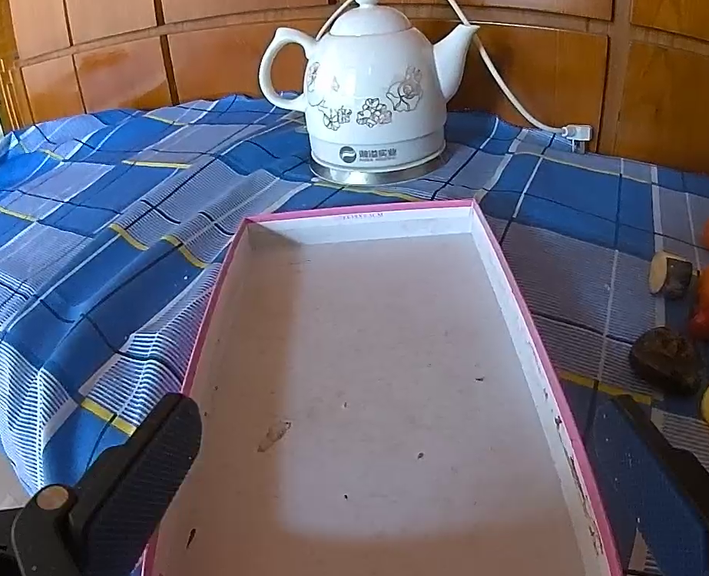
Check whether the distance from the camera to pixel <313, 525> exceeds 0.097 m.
yes
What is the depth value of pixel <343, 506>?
0.201 m.
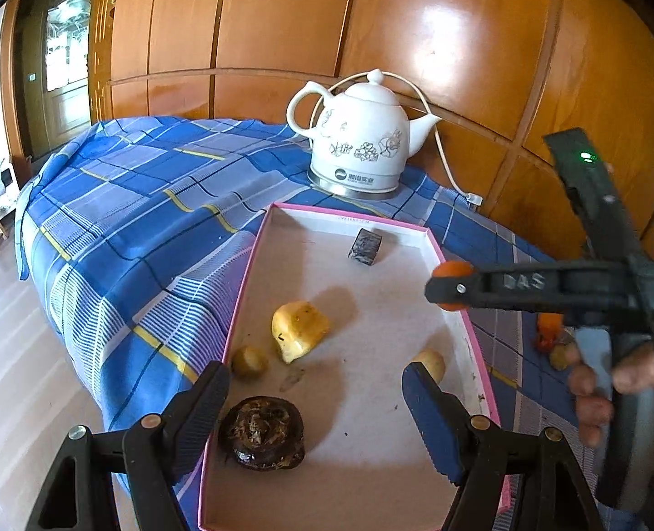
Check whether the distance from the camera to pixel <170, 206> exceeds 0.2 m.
yes
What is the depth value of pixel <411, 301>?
0.263 m.
